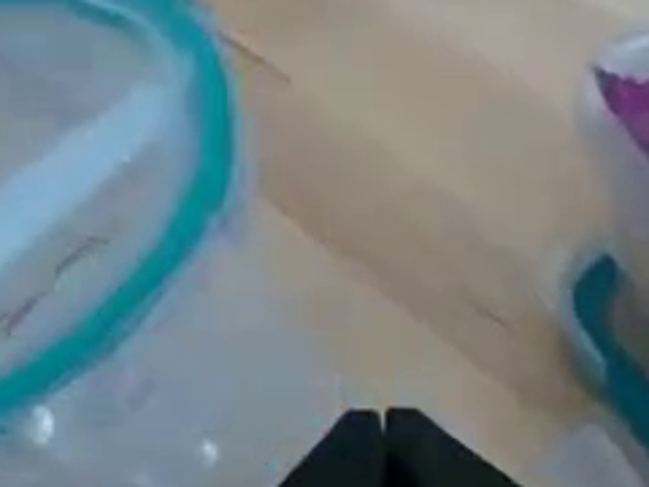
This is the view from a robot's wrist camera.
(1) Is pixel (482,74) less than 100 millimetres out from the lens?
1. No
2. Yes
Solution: 1.
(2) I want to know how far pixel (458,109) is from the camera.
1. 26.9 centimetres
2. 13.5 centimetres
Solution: 1.
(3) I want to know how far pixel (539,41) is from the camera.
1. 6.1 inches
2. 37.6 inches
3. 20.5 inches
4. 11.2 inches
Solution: 4.
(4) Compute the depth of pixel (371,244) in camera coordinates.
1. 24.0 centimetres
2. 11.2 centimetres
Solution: 1.
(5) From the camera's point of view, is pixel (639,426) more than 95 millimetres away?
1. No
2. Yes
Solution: 2.
